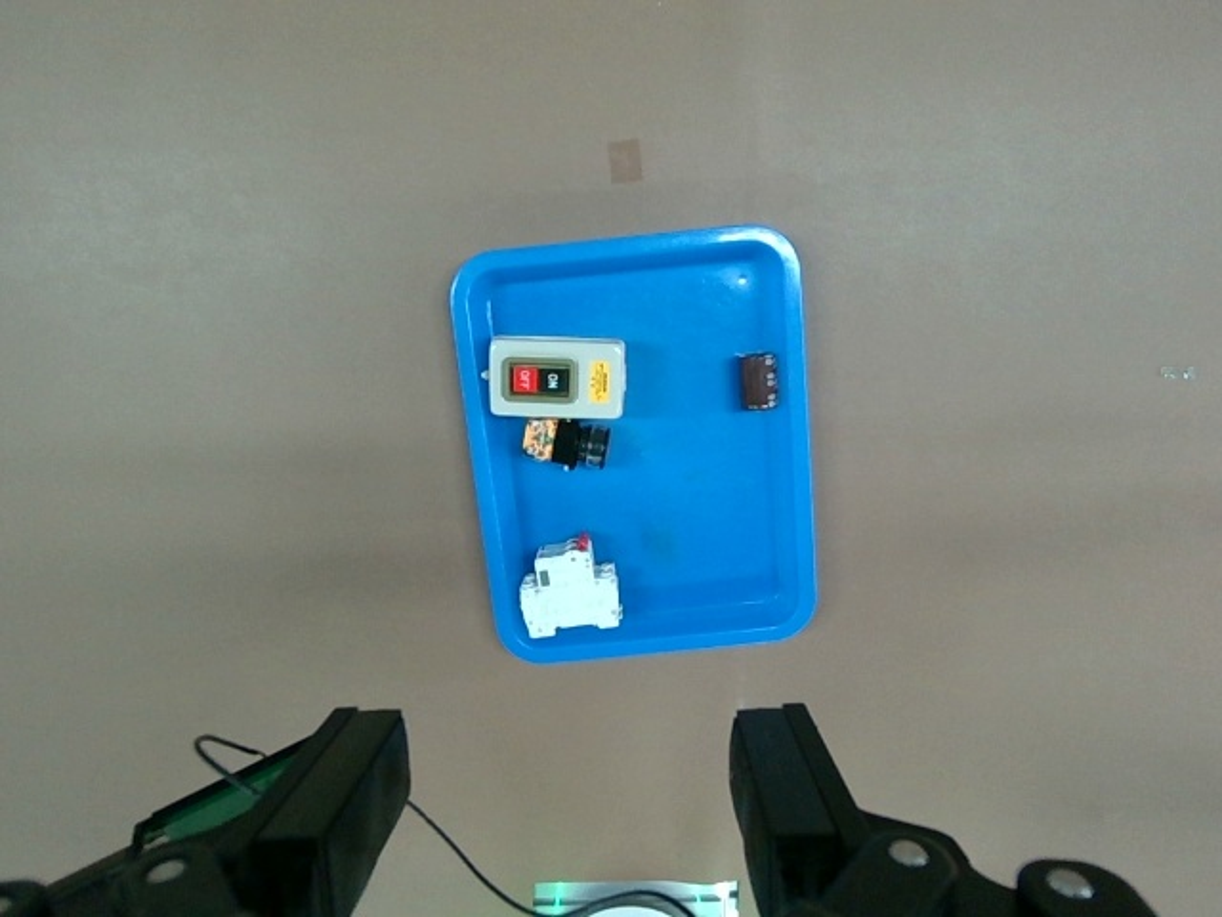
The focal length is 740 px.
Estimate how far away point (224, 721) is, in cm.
65.3
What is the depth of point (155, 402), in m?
0.591
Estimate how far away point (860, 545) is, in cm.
62.3
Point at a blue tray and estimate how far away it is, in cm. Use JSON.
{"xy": [697, 507], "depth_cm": 61.4}
